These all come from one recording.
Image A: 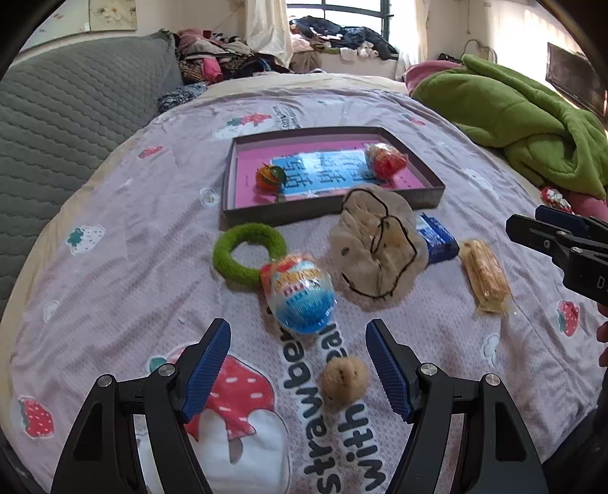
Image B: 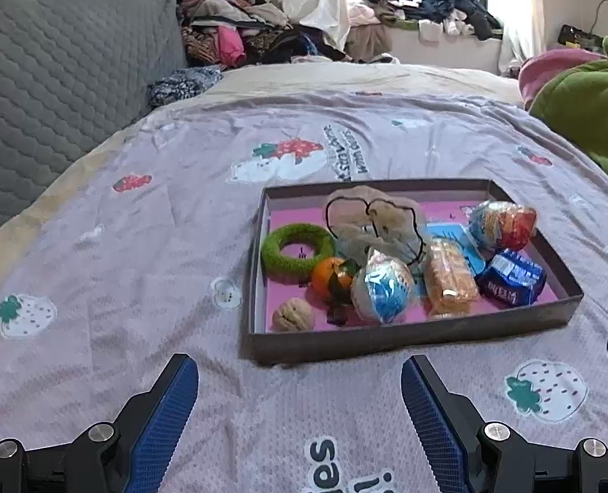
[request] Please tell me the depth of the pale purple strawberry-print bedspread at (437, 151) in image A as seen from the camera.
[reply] 40.7cm
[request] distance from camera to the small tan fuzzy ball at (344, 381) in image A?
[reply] 13.6cm
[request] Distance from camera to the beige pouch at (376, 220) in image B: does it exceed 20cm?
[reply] Yes
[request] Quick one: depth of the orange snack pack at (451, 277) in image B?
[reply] 28.7cm
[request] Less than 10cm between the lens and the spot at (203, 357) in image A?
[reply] Yes
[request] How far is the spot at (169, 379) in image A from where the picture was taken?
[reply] 6.7cm
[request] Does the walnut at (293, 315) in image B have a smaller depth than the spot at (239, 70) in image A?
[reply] Yes
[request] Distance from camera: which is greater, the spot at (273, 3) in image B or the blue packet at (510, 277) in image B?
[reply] The spot at (273, 3) in image B
